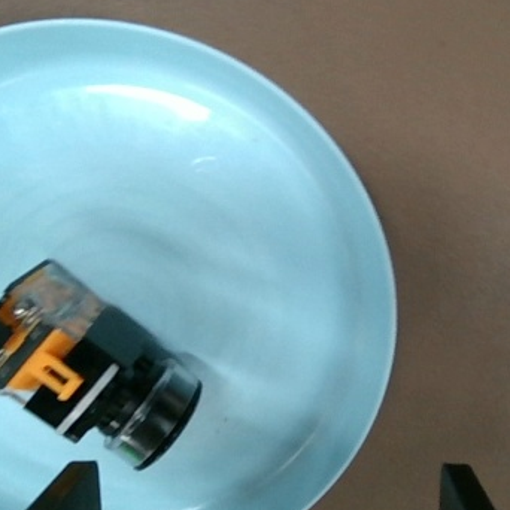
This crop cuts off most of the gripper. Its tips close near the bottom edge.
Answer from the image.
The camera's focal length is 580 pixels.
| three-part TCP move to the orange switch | 5.6 centimeters to the left, 3.5 centimeters up and 0.7 centimeters forward. |
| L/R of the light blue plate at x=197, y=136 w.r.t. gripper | Left. |
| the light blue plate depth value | 18.5 centimeters. |
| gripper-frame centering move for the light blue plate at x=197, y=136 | 2.4 centimeters to the left and 10.5 centimeters up. |
